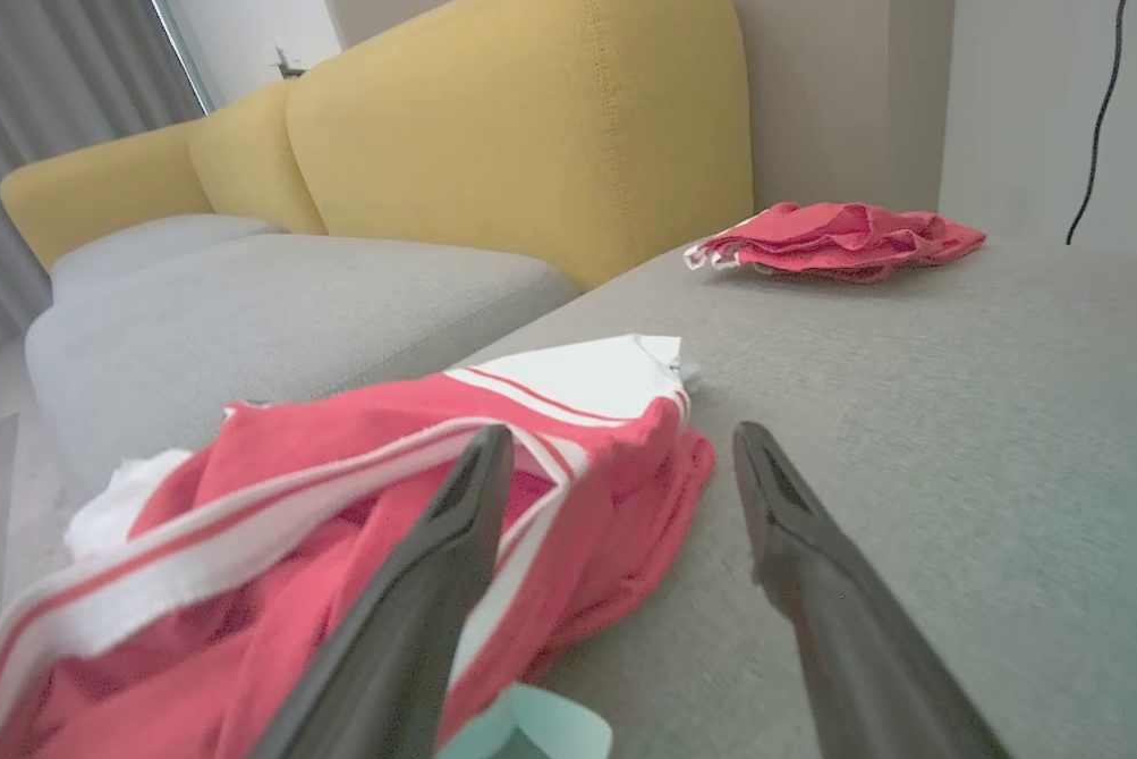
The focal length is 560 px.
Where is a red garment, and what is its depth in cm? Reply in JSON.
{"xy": [848, 243], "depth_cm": 36.9}
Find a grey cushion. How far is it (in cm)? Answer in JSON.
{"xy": [1050, 410], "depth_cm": 26.1}
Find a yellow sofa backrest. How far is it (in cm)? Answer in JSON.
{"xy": [525, 126], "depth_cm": 72.6}
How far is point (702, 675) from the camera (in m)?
0.175
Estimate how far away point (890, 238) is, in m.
0.364
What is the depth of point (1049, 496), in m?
0.219
